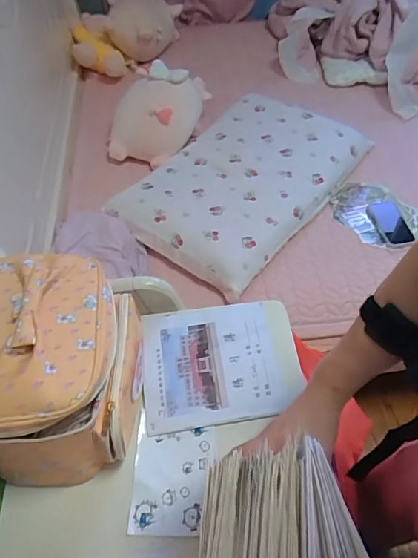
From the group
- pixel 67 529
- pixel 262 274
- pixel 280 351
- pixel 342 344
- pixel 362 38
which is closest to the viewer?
pixel 342 344

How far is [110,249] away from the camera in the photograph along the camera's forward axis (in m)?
1.004

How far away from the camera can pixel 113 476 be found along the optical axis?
1.761 ft

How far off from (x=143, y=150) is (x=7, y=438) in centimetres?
95.4

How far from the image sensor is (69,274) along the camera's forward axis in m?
0.524

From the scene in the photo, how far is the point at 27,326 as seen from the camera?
441mm

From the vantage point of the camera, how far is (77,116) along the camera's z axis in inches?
51.16

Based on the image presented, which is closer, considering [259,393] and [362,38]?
[259,393]

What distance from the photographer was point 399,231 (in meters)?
1.053

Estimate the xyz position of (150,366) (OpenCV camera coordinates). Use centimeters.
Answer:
(-8.3, 12.5, 60.8)

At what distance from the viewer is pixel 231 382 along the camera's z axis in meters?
0.582

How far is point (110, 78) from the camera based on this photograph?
148.3 centimetres

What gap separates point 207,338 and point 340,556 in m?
0.349

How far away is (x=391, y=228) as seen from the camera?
1060mm

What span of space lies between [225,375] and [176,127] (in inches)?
31.78

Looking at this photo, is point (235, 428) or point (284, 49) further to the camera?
point (284, 49)

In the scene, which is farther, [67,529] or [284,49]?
[284,49]

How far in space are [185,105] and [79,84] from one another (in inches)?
17.49

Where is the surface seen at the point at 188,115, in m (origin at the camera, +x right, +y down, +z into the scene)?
(-0.058, -0.463, 1.204)

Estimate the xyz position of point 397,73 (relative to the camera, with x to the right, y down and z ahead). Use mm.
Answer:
(568, -619, 1279)

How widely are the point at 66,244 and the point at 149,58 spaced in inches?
34.14

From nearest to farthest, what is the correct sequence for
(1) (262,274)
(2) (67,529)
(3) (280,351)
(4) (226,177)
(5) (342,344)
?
(5) (342,344)
(2) (67,529)
(3) (280,351)
(1) (262,274)
(4) (226,177)

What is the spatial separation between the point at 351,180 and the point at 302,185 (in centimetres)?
16.0
